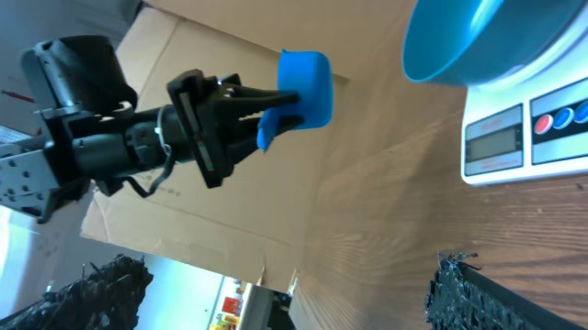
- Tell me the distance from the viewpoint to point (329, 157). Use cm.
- 98.5 centimeters.
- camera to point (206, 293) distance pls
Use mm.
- 2452 millimeters or so.
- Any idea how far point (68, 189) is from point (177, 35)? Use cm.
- About 82.9 centimeters, straight-line.
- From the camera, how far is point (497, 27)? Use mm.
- The camera is 195 millimeters from point (497, 27).
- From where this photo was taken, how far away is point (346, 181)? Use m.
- 0.728 meters from the camera.
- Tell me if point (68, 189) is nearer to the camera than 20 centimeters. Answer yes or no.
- No
